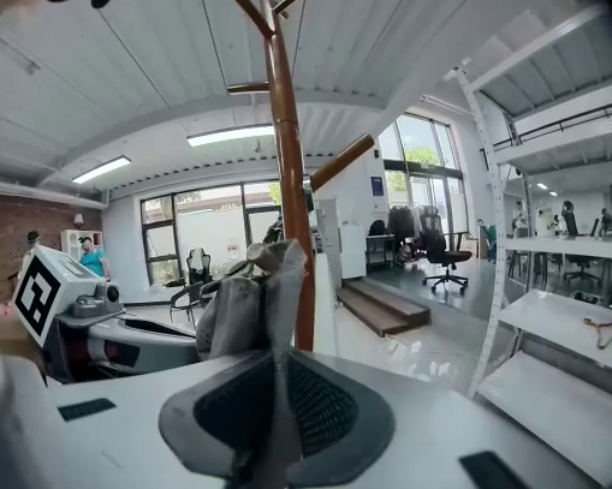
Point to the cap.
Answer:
(248, 303)

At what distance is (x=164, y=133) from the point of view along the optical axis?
1982 millimetres

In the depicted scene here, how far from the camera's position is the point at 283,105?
0.203 meters

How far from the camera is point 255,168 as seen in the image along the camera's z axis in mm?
3539

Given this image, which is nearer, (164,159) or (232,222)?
(164,159)

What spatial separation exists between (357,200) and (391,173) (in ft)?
4.069

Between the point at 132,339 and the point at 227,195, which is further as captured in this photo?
the point at 227,195

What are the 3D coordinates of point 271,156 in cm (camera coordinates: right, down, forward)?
(-67.8, -180.3, 350.8)

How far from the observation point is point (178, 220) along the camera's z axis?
345.0cm

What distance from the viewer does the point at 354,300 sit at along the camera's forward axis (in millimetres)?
2573

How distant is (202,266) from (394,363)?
3.432 m

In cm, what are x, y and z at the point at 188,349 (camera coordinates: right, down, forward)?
(-9.2, 8.2, 11.2)

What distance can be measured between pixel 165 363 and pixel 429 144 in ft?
19.927

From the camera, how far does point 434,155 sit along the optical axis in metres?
4.250

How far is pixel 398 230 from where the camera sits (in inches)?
151.25

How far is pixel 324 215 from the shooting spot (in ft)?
10.823

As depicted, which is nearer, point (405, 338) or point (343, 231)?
point (405, 338)

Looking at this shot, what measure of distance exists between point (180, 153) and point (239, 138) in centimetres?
110.7
